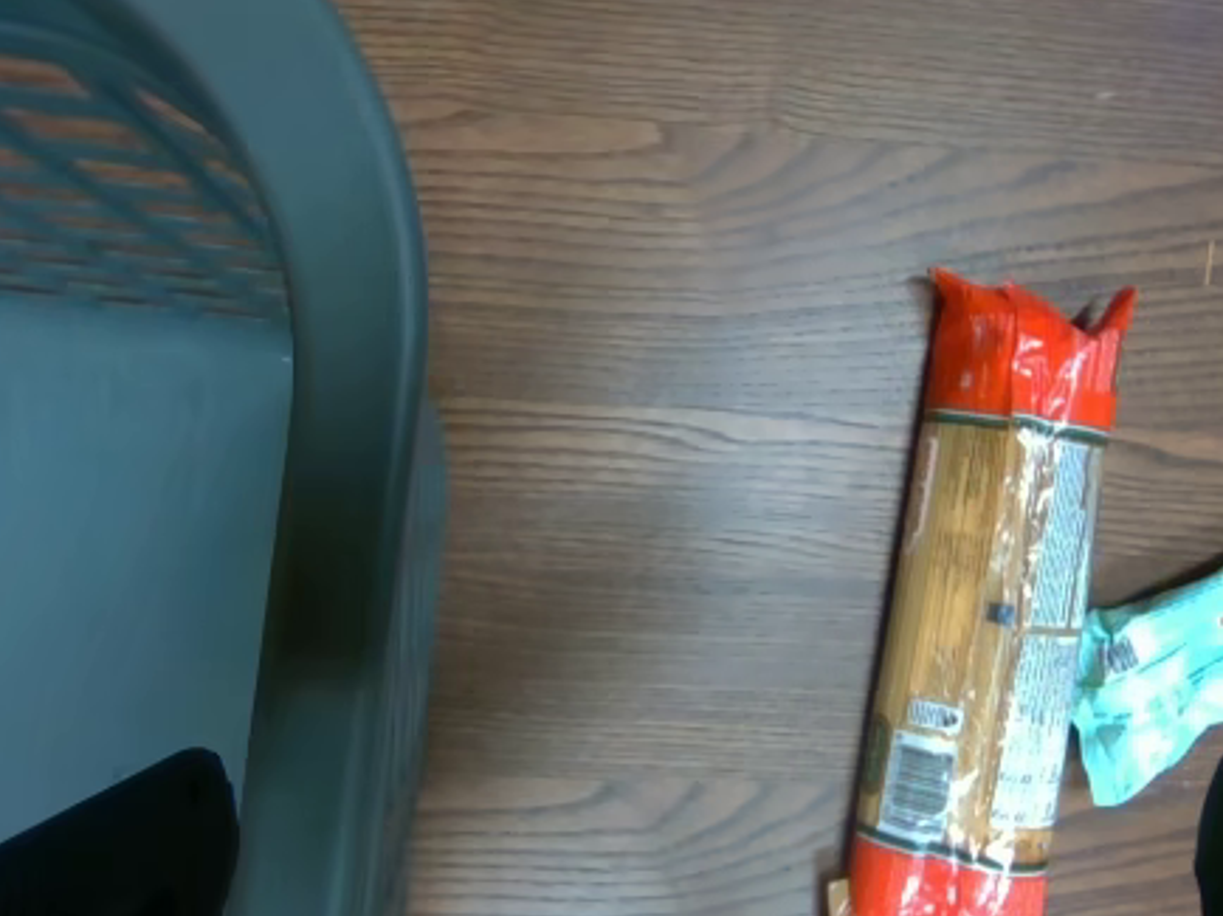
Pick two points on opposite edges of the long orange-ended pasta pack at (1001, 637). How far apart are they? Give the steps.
True span ~ 7.8 cm
Edges: (884, 620), (1077, 648)
Span in the image = sqrt((1077 - 884)**2 + (648 - 620)**2) = 195 px
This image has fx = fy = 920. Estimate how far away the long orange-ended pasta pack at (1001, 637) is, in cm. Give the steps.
Depth = focal length * true span / span in the image = 920 * 7.8 / 195 = 36.8 cm
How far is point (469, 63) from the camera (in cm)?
38.7
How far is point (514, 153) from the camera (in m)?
0.389
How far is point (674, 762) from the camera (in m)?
0.400
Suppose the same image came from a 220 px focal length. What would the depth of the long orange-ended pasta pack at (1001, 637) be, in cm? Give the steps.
Depth = focal length * true span / span in the image = 220 * 7.8 / 195 = 8.8 cm
